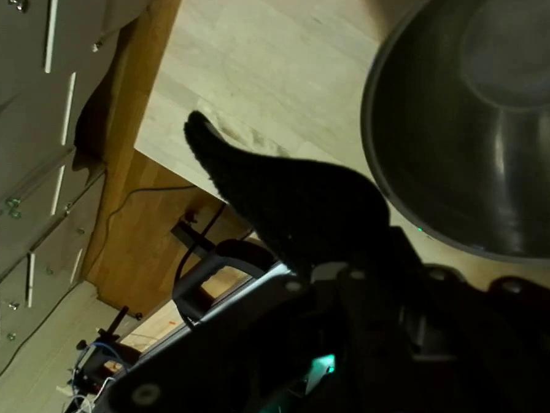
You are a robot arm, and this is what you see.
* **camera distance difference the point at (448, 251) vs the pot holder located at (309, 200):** 0.312 m.
